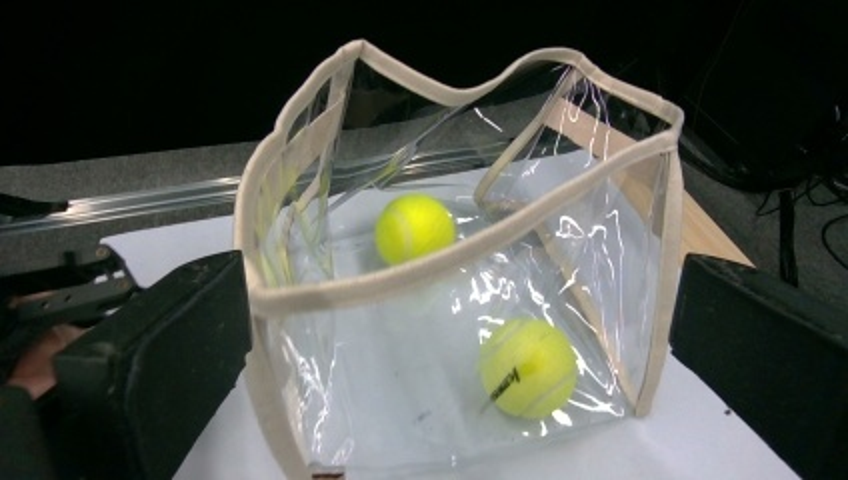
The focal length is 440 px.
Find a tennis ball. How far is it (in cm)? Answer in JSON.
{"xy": [529, 359], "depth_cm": 27.8}
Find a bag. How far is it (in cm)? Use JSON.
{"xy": [541, 151], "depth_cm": 38.3}
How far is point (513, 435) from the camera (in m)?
0.306
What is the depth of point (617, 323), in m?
0.358
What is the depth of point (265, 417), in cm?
16.4
